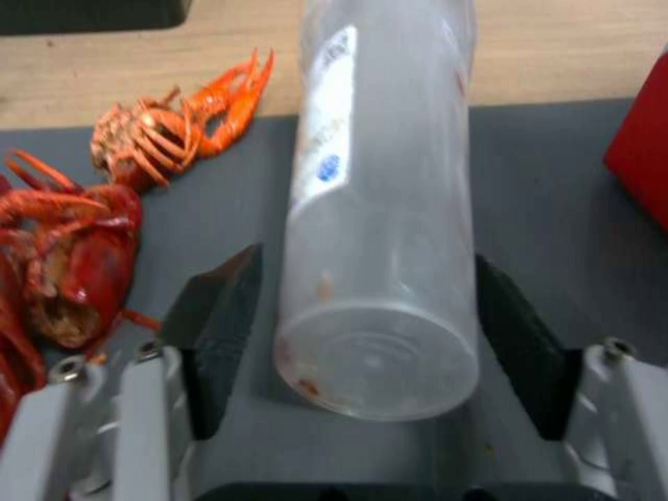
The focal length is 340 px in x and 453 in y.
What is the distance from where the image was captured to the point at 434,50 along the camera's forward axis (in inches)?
4.67

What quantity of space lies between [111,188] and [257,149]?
0.261 ft

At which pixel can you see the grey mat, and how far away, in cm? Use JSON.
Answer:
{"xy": [543, 182], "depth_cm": 18.9}

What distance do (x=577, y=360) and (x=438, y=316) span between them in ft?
0.114

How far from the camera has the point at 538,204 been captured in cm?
17.9

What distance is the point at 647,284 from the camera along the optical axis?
0.149 metres

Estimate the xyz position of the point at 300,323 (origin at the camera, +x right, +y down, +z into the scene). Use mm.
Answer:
(-10, 15, 95)

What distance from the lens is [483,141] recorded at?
21.2 centimetres

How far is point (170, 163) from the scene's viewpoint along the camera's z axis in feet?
0.587

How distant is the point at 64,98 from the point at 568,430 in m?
0.319

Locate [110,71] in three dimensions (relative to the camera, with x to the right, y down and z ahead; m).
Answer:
(-0.176, -0.106, 0.264)

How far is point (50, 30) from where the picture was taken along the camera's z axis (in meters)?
0.302

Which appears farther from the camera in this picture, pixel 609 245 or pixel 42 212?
pixel 609 245

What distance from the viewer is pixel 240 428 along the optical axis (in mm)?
114

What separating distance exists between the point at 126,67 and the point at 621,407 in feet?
1.087

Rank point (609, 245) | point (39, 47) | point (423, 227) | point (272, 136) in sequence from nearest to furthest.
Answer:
point (423, 227), point (609, 245), point (272, 136), point (39, 47)

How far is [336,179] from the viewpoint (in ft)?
0.334

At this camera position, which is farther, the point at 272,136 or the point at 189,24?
the point at 189,24
